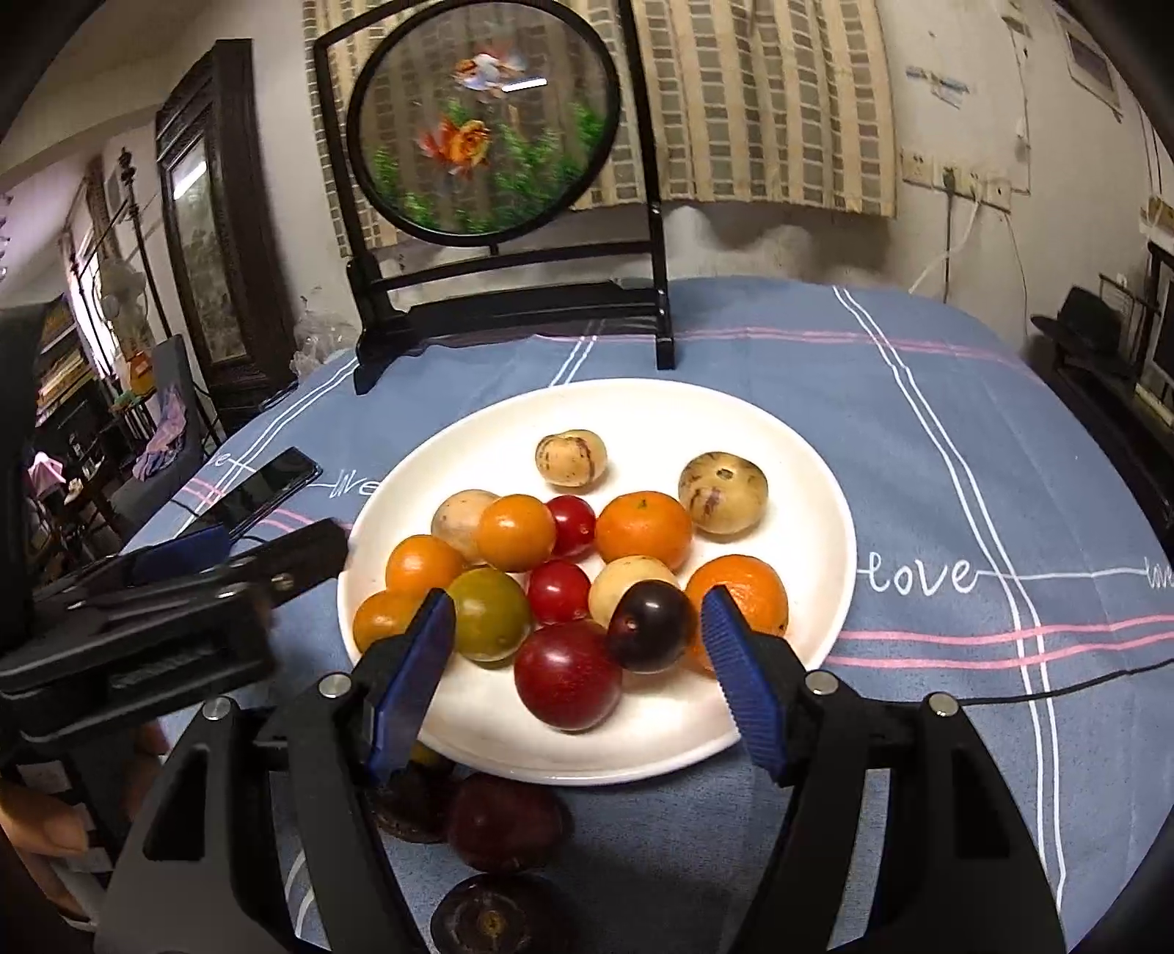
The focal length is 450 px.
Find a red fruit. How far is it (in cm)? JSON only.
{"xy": [572, 514], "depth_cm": 21.4}
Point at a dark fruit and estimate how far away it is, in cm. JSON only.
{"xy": [569, 677], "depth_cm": 13.8}
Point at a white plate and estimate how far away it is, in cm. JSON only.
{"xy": [670, 720], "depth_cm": 15.0}
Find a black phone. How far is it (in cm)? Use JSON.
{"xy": [250, 501], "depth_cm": 31.1}
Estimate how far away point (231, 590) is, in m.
0.076
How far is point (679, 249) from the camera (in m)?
0.955
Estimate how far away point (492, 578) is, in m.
0.179
